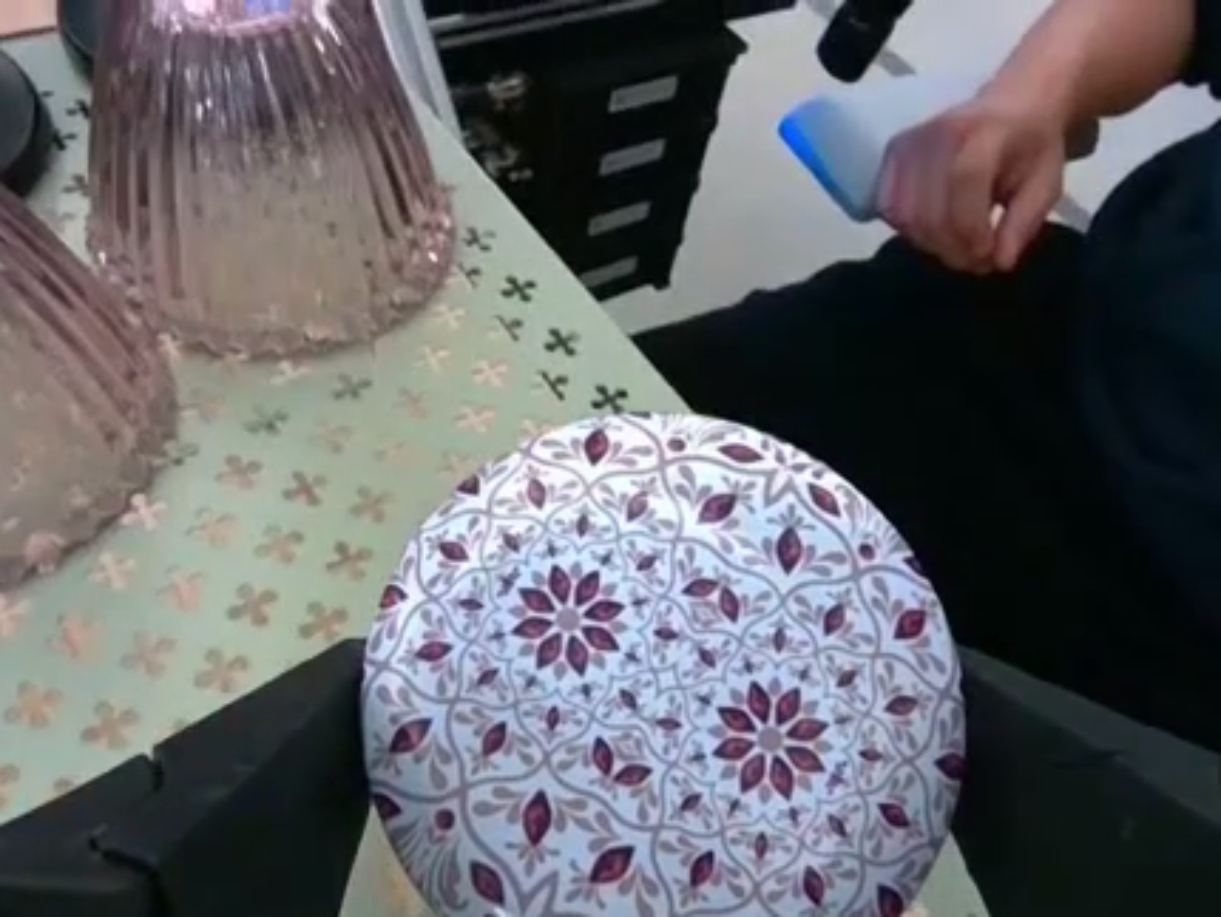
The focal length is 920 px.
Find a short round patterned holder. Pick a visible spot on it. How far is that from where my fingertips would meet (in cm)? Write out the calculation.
Where the fingertips would meet: pixel (655, 680), depth ≈ 11.0 cm
Short round patterned holder: pixel (663, 714), depth ≈ 8.7 cm
Ahead = object depth - fingertip depth = 8.7 - 11.0 = -2.3 cm
Right of the fingertips ≈ -0.1 cm
Down from the fingertips ≈ -0.1 cm
Straight-line distance = sqrt(ahead^2 + right^2 + down^2) = sqrt((-2.3)^2 + (-0.1)^2 + (-0.1)^2) = 2.3 cm
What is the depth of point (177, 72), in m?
0.138
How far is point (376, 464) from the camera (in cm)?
15.5
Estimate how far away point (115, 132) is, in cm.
14.6
